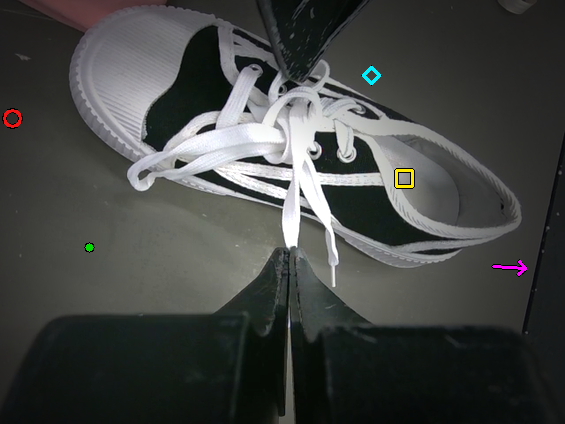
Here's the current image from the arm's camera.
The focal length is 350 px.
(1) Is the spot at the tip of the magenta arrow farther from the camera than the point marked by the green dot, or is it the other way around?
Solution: the spot at the tip of the magenta arrow
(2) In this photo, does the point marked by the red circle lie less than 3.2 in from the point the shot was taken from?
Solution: no
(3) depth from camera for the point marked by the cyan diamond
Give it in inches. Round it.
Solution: 10 in
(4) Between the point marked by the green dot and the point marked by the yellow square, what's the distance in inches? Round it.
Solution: 7 in
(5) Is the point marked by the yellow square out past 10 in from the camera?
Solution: no
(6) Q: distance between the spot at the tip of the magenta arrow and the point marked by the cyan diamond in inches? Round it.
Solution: 8 in
